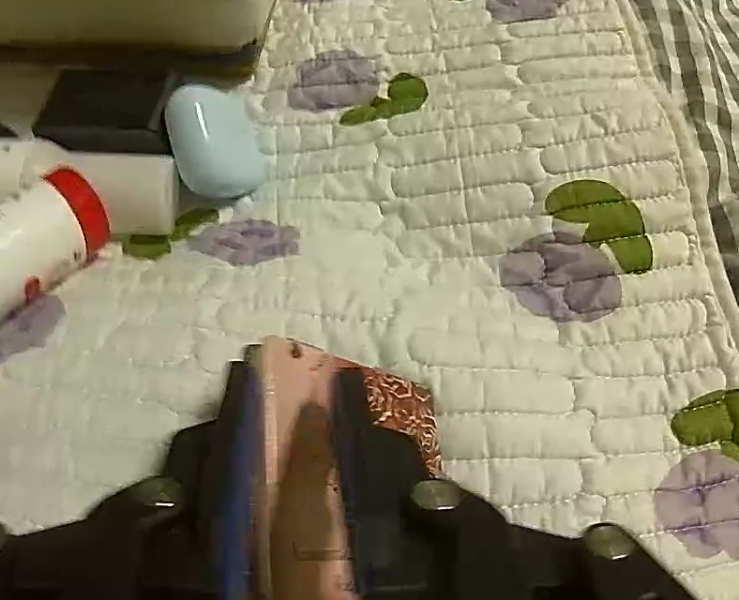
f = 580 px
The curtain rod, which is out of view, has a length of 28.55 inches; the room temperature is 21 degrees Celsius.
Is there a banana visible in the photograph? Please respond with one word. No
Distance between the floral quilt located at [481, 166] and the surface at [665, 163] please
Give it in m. Measured point to point, the floral quilt located at [481, 166] and the surface at [665, 163] are 0.082 metres apart.
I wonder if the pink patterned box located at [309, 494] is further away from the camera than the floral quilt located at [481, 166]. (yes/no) no
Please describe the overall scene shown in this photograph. A black gripper holds a pink object with a patterned side above a white quilted cover decorated with purple flowers and green leaves. Several items rest at the upper left, including a smooth pale blue object, a dark box-like object and a white container with a red band. A checked fabric is visible along the right edge.
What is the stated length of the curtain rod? The stated length of the curtain rod is 28.55 inches.
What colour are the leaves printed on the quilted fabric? Green.
